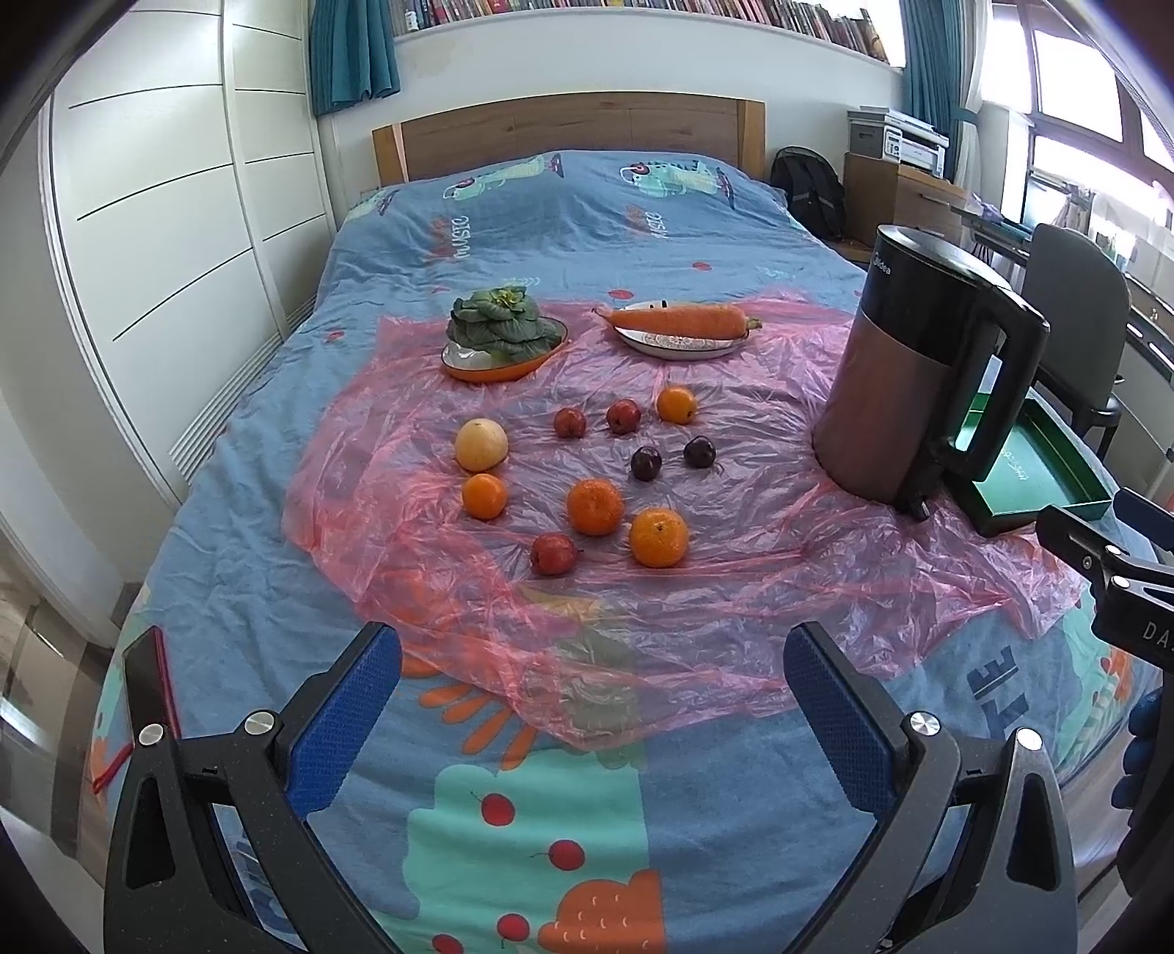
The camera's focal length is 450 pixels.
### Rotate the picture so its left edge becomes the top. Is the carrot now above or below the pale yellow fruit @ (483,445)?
below

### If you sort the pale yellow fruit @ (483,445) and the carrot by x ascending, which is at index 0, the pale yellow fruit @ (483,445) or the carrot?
the pale yellow fruit

